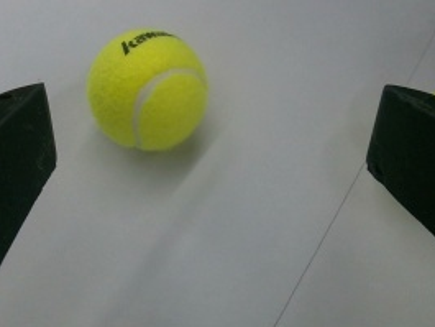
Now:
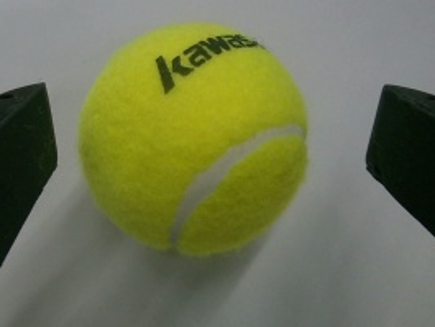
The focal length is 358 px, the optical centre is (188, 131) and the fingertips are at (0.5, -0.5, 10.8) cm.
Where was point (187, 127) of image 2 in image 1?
[135, 67]
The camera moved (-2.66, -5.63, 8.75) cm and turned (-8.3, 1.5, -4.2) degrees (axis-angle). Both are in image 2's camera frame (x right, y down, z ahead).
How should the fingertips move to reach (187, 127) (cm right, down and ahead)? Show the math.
In image 1: (135, 67)
Lens distortion: small
Without the rotation = (135, 67) rotated by (8.3, -1.5, 4.2) degrees = (130, 7)
Parallax in y = 7 - 127 = -120 px
Pixels from centre = 7 - 131 = -124 px
Depth = (focal length * move down - pixels from centre * move ahead) / parallax = (358 * (-5.63) - (-124) * 8.75) / (-120) = (-2015.54 - (-1085)) / (-120) = -930.54 / (-120) = 7.8 cm
Right of the camera = (x - centre x) * depth / focal length = (187 - 188) * 7.8 / 358 = 0.0 cm
Down from the camera = (y - centre y) * depth / focal length = (127 - 131) * 7.8 / 358 = -0.1 cm
From the fingertips = (right, down, depth) - fingertips = (0.0, -0.1, 7.8) - (0.5, -0.5, 10.8) = (-0.5, 0.4, -3.0) cm
Would closing now pinch that exact spot? maybe
